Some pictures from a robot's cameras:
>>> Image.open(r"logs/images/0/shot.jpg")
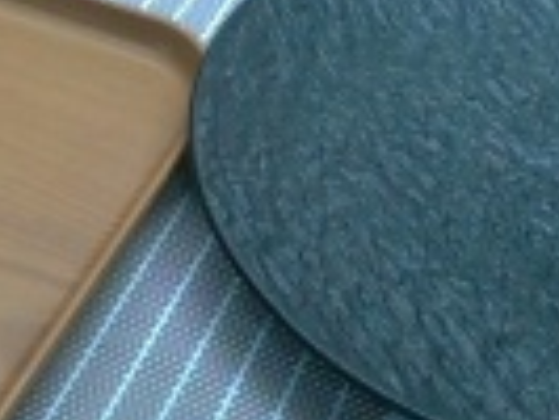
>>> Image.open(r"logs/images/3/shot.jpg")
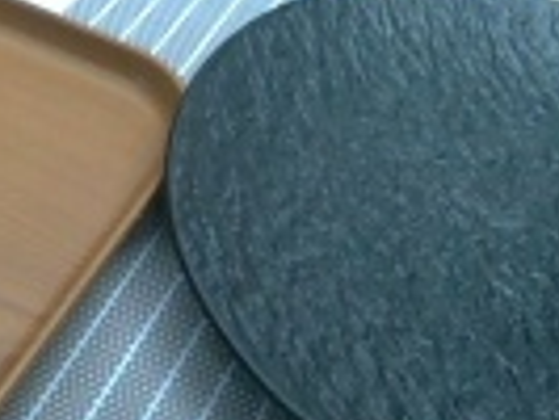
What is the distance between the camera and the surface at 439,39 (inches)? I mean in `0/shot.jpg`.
The depth is 12 inches.
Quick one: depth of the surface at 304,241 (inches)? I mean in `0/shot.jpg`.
It's 10 inches away.
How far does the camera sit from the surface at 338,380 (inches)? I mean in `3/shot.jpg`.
9 inches, roughly.
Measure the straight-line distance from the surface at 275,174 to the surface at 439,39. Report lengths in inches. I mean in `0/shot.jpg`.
3 inches or so.
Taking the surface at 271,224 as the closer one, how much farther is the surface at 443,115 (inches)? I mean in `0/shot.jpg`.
That's about 2 inches.
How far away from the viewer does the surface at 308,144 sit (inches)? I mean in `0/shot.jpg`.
Looks like 11 inches.
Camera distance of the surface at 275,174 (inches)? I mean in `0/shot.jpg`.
Depth: 10 inches.
